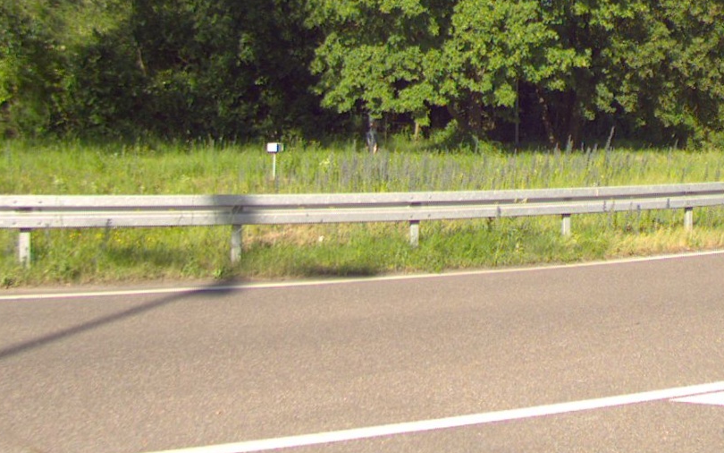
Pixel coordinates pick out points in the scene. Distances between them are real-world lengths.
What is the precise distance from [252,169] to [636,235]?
311 inches

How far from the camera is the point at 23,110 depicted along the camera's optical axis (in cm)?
3120

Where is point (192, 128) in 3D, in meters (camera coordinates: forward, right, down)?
(31.55, -5.86, -3.31)

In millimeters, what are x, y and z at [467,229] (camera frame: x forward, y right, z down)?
(10237, 1231, 34)

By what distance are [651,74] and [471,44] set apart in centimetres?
518

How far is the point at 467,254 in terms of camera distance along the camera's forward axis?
32.1 feet

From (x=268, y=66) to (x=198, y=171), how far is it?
14.9 meters

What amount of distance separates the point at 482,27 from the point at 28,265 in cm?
1338

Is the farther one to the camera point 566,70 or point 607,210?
point 566,70

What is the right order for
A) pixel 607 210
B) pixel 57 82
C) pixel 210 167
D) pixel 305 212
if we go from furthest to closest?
pixel 57 82 > pixel 210 167 > pixel 607 210 > pixel 305 212

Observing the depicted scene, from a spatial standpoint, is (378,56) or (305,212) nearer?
(305,212)

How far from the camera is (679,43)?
21604mm

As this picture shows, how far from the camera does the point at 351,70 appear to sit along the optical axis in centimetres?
2126

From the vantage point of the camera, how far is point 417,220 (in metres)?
10.00

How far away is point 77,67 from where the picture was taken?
30535 mm

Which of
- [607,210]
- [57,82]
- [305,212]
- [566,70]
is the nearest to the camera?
[305,212]

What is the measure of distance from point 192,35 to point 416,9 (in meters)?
14.7

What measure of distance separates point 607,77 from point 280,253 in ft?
49.9

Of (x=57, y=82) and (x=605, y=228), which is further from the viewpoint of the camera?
(x=57, y=82)

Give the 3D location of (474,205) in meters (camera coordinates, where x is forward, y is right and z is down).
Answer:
(10.13, 1.30, -0.23)

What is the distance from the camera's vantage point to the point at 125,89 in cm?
3175

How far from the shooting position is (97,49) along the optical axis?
29.7 m

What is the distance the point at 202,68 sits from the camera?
33417 mm
